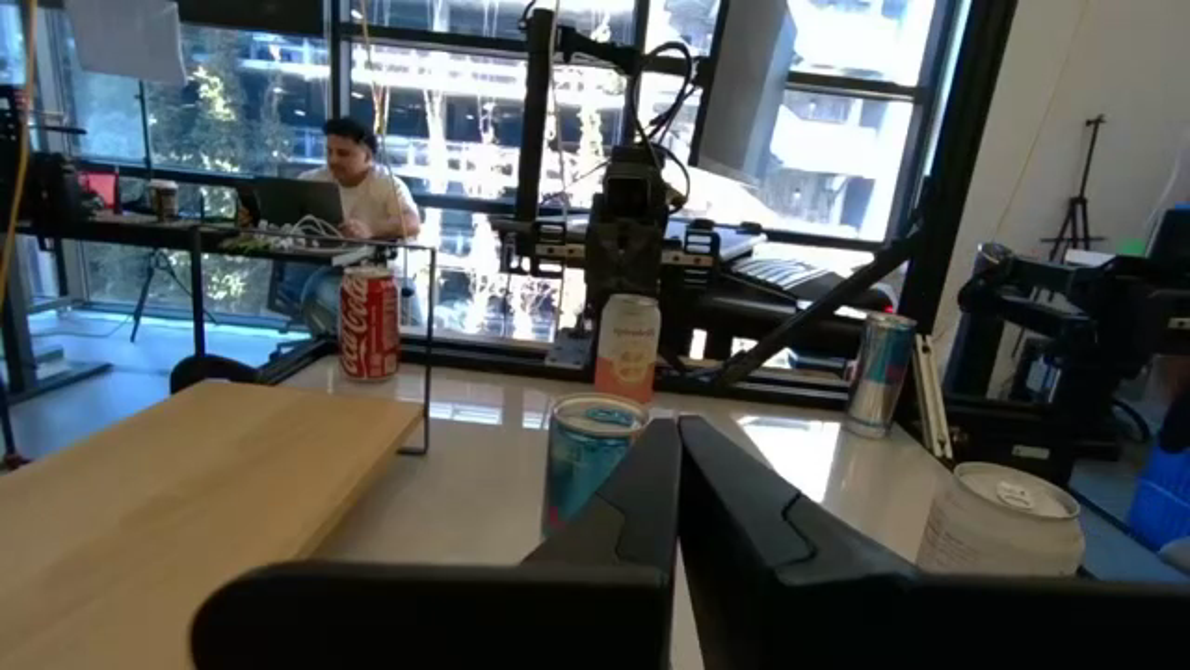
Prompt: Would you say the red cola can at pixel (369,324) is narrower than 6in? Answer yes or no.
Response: yes

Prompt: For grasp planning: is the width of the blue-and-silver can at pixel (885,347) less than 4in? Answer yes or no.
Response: yes

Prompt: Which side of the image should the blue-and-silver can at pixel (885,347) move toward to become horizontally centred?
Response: left

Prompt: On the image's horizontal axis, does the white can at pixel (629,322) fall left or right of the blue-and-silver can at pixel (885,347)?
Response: left

